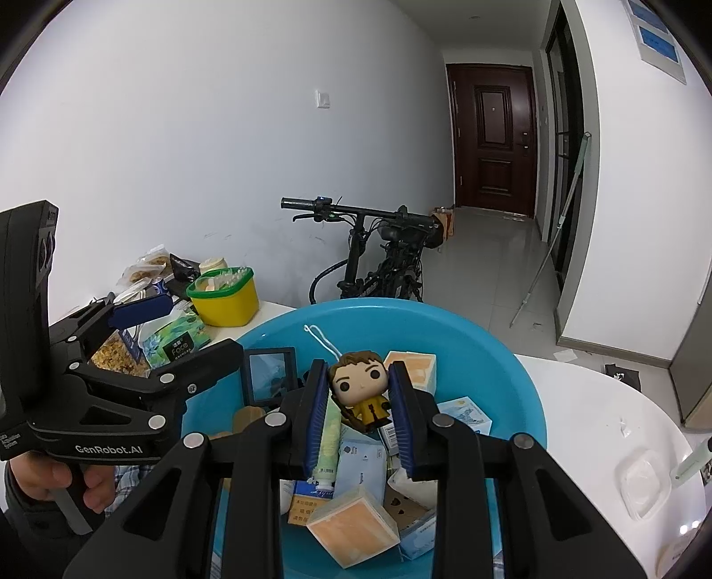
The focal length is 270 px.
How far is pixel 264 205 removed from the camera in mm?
945

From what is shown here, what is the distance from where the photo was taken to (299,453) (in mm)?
68

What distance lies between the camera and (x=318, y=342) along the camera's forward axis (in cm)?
36.1

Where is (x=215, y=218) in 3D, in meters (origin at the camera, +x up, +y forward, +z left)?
(0.258, 0.774, 0.449)

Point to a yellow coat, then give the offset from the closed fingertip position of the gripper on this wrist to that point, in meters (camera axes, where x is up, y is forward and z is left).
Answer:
(370,410), offset (-0.011, -0.020, -0.005)

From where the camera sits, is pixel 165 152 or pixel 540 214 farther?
pixel 540 214

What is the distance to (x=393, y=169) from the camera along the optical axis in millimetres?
1796

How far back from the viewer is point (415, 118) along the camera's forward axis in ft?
6.55

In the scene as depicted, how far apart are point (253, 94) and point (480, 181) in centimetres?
346.1

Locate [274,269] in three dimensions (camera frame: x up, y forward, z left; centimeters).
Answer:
(11.6, 105.9, 32.2)

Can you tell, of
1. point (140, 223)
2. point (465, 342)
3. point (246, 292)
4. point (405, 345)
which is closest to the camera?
point (465, 342)

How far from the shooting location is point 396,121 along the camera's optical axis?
1.70 meters

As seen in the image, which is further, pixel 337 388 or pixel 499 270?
pixel 499 270

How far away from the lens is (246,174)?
0.83 m

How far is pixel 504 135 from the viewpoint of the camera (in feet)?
9.07

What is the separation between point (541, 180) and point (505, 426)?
3.61 meters

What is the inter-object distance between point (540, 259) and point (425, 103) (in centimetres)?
189.0

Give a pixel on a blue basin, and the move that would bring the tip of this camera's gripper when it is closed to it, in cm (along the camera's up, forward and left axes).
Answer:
(499, 356), offset (-2.5, 12.5, -15.0)

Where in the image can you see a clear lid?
(641, 483)

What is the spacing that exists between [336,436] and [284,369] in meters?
0.11
